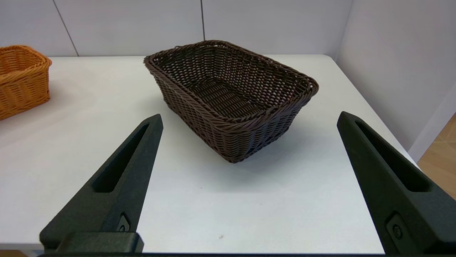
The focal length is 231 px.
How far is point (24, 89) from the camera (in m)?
0.474
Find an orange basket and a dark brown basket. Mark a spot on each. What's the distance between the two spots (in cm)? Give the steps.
Orange basket: pixel (22, 80), depth: about 46.1 cm
Dark brown basket: pixel (231, 94), depth: about 50.8 cm
Difference across the image: about 42.4 cm
Depth difference = 50.8 - 46.1 = 4.7 cm
Straight-line distance = sqrt(difference across the image^2 + depth difference^2) = sqrt(42.4^2 + 4.7^2) = 42.7 cm
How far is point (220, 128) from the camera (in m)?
0.303
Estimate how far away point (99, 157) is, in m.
0.382
